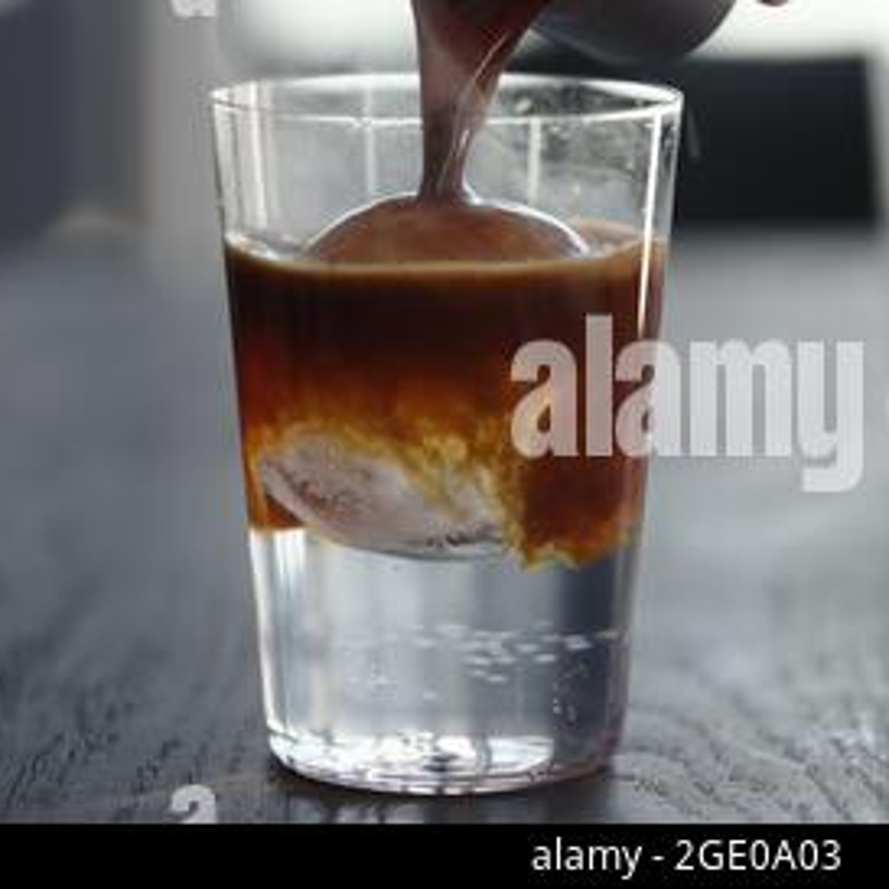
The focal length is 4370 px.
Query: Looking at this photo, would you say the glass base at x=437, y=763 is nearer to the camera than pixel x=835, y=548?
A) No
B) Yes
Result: B
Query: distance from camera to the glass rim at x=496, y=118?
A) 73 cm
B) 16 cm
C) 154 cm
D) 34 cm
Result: A
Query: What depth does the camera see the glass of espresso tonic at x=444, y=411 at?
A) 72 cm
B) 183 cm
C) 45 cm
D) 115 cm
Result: A
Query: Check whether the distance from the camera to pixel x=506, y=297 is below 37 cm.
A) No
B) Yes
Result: A
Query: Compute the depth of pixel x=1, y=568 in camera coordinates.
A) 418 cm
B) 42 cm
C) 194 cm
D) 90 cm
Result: D
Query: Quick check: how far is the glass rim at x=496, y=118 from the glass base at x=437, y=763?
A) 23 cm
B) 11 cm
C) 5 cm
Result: B
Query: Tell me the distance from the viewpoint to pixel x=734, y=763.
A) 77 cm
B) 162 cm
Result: A
